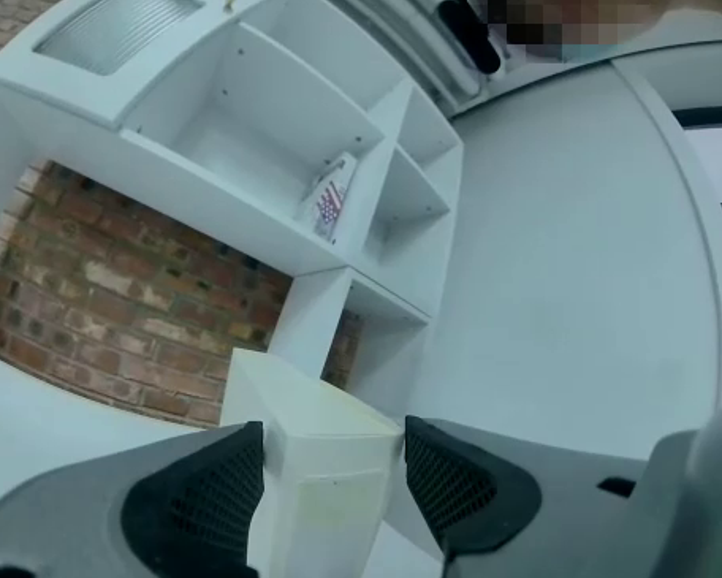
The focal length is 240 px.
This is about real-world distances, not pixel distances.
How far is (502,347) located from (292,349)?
2.110 ft

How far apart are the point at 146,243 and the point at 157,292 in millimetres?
117

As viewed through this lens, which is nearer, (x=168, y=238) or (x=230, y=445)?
(x=230, y=445)

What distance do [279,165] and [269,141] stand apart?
72 mm

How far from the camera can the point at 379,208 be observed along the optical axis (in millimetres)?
744

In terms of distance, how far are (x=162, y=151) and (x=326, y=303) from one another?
34.1 cm

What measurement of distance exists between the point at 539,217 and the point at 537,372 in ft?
1.79

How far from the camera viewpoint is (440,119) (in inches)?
26.88

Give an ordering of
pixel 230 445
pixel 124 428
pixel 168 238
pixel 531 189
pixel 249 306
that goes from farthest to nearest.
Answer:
pixel 531 189 > pixel 249 306 > pixel 168 238 > pixel 124 428 > pixel 230 445

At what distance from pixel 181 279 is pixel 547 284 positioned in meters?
1.03

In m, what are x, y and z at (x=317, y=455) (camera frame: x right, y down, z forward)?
(-0.014, 0.059, 0.073)

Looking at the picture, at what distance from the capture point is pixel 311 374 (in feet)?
1.22

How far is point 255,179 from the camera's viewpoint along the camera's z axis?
53.0cm

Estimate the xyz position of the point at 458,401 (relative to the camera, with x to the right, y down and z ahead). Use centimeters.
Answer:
(32.4, 35.9, 72.0)

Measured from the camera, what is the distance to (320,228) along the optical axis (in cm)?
44.8

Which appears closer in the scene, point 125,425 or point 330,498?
point 330,498

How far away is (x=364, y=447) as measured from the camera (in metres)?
0.08

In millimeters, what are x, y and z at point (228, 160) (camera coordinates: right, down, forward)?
(-305, -313, 484)

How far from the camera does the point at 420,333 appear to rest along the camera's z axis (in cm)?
57.2

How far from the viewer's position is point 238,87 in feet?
1.34

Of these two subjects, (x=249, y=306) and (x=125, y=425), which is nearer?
(x=125, y=425)

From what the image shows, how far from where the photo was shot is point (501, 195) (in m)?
0.94

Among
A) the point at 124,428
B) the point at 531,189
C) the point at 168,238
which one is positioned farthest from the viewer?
the point at 531,189
